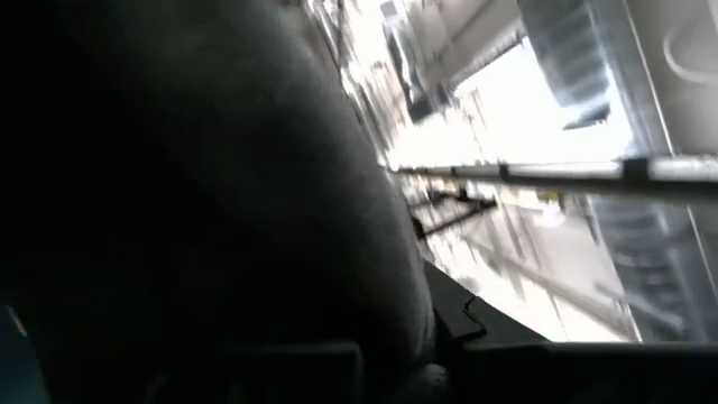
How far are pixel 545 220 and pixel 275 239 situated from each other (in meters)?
4.16

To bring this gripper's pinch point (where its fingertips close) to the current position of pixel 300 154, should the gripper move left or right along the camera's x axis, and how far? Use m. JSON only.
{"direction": "left", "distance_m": 0.021}

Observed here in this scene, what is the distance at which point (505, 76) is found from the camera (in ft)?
10.27

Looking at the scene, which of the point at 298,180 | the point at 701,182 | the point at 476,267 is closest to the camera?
the point at 298,180

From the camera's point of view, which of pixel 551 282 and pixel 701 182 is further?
pixel 551 282

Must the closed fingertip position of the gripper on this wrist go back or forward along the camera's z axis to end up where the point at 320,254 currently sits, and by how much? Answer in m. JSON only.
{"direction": "back", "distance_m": 0.041}

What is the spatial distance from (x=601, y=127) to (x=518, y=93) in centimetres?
93.8

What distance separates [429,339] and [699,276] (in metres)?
2.93

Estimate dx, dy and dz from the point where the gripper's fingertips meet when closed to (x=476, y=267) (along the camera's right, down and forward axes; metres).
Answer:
(1.547, 0.829, 4.813)

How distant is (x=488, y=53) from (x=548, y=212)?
169.5 cm

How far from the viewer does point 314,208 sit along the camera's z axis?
6.8 cm

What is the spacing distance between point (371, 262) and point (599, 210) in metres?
2.92

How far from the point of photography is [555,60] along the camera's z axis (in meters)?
2.27

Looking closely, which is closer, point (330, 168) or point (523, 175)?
point (330, 168)

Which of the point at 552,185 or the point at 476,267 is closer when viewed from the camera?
the point at 552,185

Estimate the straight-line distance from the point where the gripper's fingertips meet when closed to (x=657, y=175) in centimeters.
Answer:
178.9

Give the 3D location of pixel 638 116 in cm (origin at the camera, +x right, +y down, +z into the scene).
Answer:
(154.8, -49.6, 200.4)

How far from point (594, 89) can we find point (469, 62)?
1.77 metres

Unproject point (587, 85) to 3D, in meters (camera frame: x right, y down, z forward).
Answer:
(1.358, -0.717, 2.165)

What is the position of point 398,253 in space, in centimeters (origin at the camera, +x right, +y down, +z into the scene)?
(0.7, 0.9, 7.1)

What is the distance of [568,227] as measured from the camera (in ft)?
11.52

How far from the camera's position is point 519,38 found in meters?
2.89

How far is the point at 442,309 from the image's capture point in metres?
0.07

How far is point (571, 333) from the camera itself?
365.0cm

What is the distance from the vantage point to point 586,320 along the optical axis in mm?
3483

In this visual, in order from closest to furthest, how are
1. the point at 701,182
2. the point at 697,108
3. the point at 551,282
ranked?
the point at 701,182
the point at 697,108
the point at 551,282

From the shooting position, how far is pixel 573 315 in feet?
11.82
